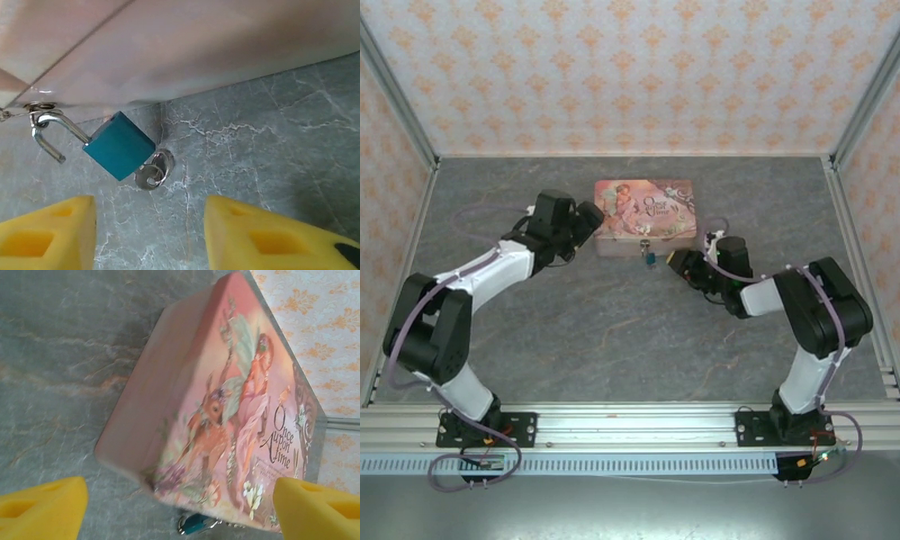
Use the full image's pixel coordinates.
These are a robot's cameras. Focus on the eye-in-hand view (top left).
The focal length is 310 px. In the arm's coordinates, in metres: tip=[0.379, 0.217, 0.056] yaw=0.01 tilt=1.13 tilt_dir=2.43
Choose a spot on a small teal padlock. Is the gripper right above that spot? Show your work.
Small teal padlock: at (120, 146)
Spot straight below the gripper: (238, 199)
Gap right in the image: about -0.044 m
Gap up in the image: about 0.019 m
Image right, in the arm's axes = (cos(yaw), sin(yaw)) = (cos(0.01), sin(0.01)) = (1.000, 0.010)
Image up, in the arm's axes = (-sin(yaw), cos(yaw)) = (-0.010, 1.000)
Move = gap right * image right + gap up * image up = -0.044 * (1.000, 0.010) + 0.019 * (-0.010, 1.000) = (-0.044, 0.019) m
Goal = tip + move = (0.379, 0.217) + (-0.044, 0.019) = (0.335, 0.236) m
Distance to move = sqrt((-0.044)^2 + 0.019^2) = 0.048 m
Lined up (within 0.02 m)? 0.048 >= 0.02, so no
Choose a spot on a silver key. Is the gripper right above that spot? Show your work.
Silver key: at (154, 170)
Spot straight below the gripper: (238, 199)
Gap right in the image: about -0.052 m
Gap up in the image: about 0.009 m
Image right, in the arm's axes = (cos(yaw), sin(yaw)) = (cos(0.01), sin(0.01)) = (1.000, 0.010)
Image up, in the arm's axes = (-sin(yaw), cos(yaw)) = (-0.010, 1.000)
Move = gap right * image right + gap up * image up = -0.052 * (1.000, 0.010) + 0.009 * (-0.010, 1.000) = (-0.052, 0.008) m
Goal = tip + move = (0.379, 0.217) + (-0.052, 0.008) = (0.327, 0.225) m
Distance to move = sqrt((-0.052)^2 + 0.008^2) = 0.053 m
Lined up (within 0.02 m)? 0.053 >= 0.02, so no
